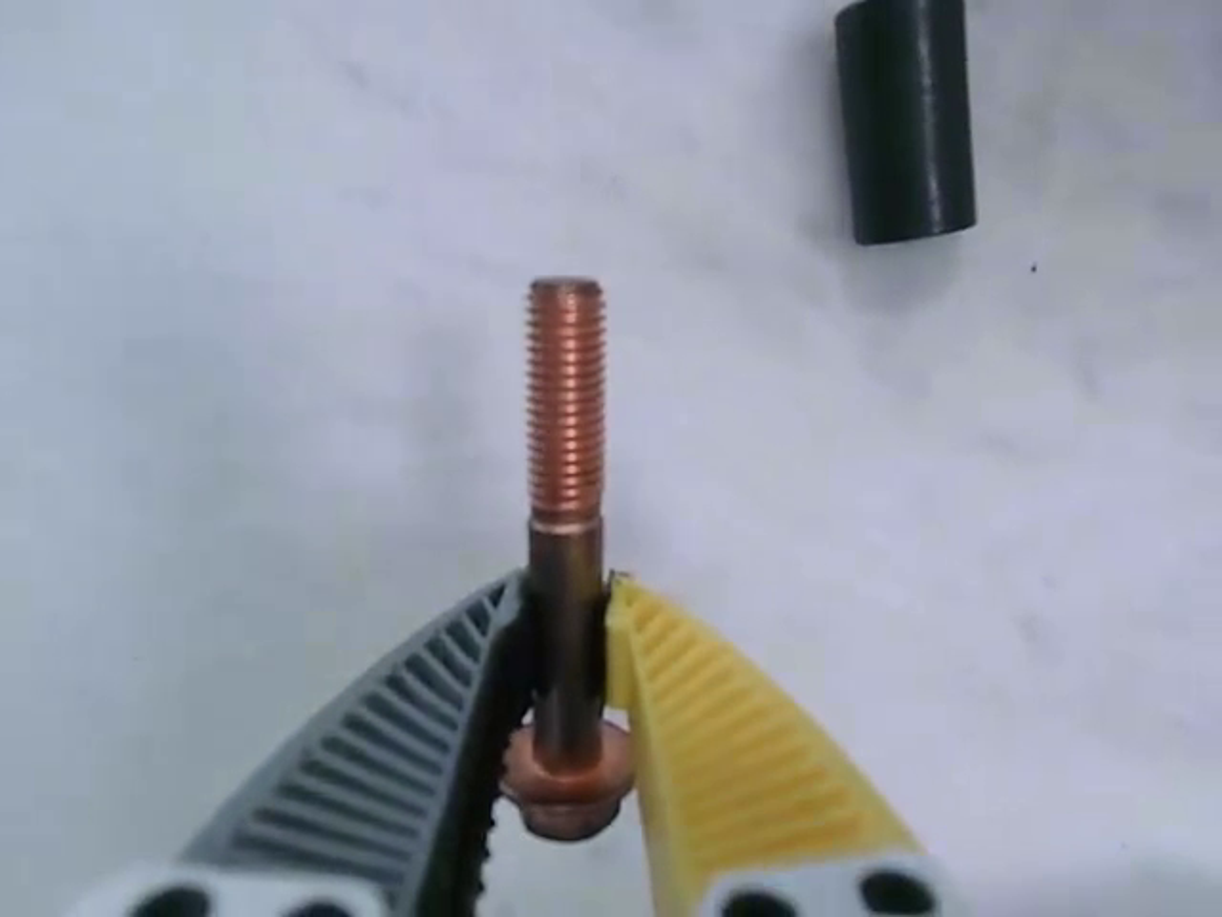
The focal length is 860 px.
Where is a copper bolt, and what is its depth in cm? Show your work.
Position in the image: (569, 759)
Opposite edges: (568, 279), (568, 839)
Apparent span = 839 - 279 = 560 px
Real span: about 7.8 cm
Depth = focal length * real span / apparent span = 860 * 7.8 / 560 = 12.0 cm
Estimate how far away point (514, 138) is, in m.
0.17
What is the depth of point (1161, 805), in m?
0.16
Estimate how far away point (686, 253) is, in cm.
16.2
